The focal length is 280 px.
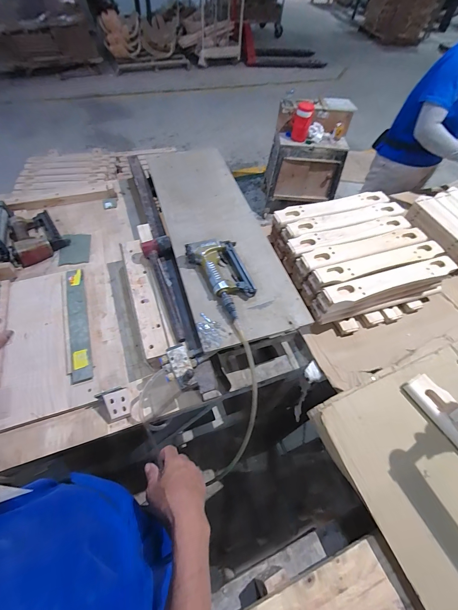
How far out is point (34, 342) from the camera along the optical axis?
0.751 metres

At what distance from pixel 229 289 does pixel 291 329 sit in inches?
7.08

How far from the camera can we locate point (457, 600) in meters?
0.504

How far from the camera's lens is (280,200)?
7.045ft

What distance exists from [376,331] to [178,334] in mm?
673

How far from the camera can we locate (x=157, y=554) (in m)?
0.446

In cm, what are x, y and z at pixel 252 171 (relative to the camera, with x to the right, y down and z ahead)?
(23.0, -128.8, 266.5)

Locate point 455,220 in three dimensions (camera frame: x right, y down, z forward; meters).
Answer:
(0.870, -0.323, 1.058)

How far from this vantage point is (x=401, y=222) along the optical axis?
1.029m

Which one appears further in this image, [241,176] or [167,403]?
[241,176]

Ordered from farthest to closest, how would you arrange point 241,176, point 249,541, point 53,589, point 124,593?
point 241,176 > point 249,541 > point 124,593 > point 53,589

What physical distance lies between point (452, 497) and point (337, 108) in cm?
213.3

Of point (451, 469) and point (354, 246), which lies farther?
point (354, 246)

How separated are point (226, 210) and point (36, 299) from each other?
0.645 metres

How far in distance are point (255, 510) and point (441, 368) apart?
92.3 cm

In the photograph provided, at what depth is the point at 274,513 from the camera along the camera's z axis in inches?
44.13

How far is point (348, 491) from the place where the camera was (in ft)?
3.855

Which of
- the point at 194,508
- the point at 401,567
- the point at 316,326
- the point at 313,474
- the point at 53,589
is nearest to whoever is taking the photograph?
the point at 53,589

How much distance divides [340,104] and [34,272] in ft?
6.751

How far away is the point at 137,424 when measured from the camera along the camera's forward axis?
0.649 m

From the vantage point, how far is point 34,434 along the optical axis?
0.621 meters

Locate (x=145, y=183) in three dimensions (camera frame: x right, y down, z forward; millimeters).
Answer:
(-322, -466, 1061)

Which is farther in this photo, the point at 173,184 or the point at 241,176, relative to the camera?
the point at 241,176
